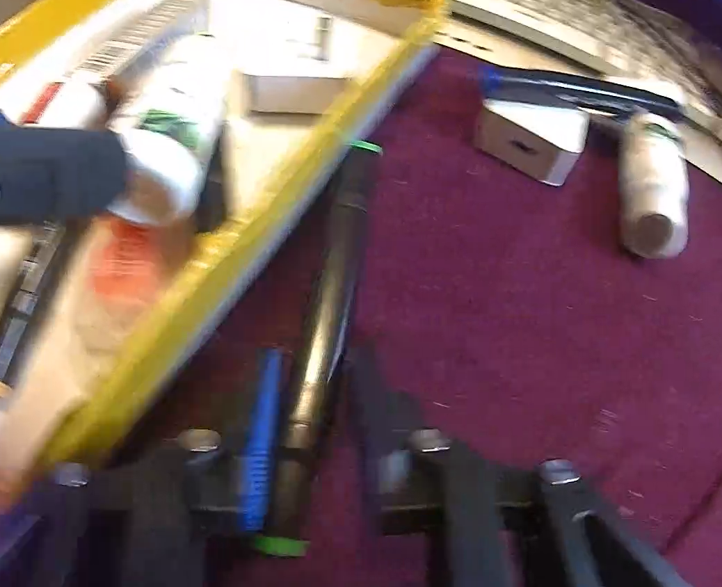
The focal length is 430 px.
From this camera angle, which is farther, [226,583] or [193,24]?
[193,24]

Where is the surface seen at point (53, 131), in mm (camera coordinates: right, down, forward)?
(-57, -29, 61)

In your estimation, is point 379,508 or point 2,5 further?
point 2,5

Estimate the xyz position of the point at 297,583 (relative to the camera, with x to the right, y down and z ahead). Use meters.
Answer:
(-0.015, 0.082, 0.100)

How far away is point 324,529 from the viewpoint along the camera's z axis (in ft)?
0.36

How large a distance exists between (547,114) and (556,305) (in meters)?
0.09

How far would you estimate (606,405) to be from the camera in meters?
0.14

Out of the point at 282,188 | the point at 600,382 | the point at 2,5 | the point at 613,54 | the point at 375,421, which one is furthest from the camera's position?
the point at 2,5

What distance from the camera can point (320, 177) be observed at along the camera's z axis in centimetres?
14.9

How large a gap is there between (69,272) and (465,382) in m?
0.14

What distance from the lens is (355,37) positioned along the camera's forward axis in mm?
220

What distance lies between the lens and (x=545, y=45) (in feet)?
0.74

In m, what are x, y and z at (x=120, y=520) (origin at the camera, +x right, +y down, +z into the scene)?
(-0.041, 0.043, 0.061)

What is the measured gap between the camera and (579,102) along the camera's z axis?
0.17 meters

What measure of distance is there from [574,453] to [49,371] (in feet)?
0.58

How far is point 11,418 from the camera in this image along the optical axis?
103 mm

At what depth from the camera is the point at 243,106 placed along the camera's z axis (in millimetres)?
182

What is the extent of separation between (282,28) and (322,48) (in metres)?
0.08

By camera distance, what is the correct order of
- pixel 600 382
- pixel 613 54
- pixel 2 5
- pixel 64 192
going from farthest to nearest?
1. pixel 2 5
2. pixel 613 54
3. pixel 600 382
4. pixel 64 192

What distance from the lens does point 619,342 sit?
0.15 m

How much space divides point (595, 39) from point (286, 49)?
0.21 meters

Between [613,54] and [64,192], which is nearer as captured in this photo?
[64,192]

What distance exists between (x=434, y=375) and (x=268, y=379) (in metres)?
0.06
